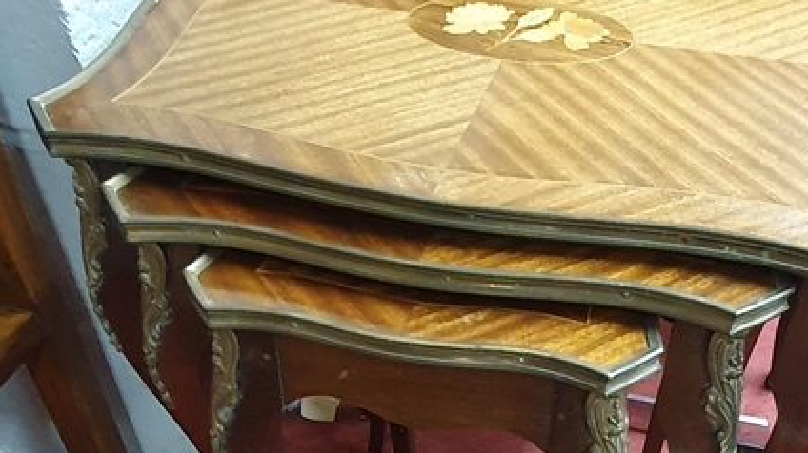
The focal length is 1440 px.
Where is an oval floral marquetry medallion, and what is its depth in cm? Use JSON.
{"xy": [519, 29], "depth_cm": 110.6}
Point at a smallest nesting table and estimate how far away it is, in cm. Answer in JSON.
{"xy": [433, 391], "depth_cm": 94.0}
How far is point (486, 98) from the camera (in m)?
1.024
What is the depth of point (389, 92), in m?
1.027
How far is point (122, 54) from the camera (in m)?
1.062
